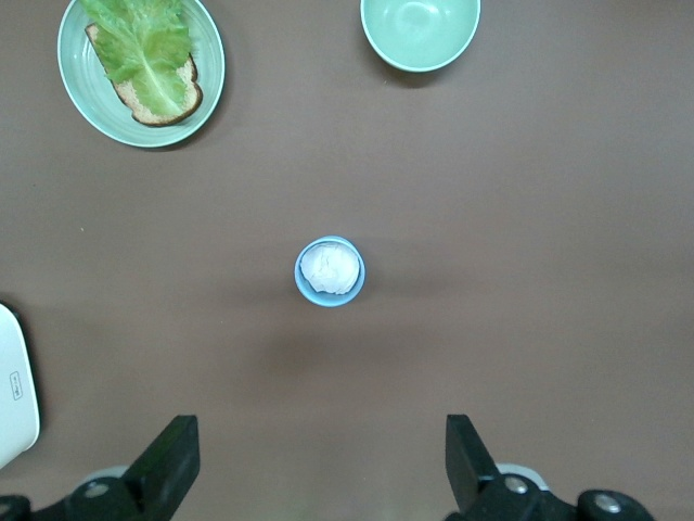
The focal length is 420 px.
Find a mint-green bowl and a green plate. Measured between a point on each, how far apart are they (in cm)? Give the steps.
Mint-green bowl: at (418, 35), depth ≈ 51.2 cm
Green plate: at (92, 94), depth ≈ 52.0 cm
Gap in the image plane ≈ 41.0 cm
Depth gap = 52.0 − 51.2 = 0.8 cm
Distance = √(gap in the image plane² + depth gap²) = √(41.0² + 0.8²) = 41.0 cm
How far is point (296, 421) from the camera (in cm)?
62.3
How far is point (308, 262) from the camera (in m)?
0.502
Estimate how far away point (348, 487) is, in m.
0.645
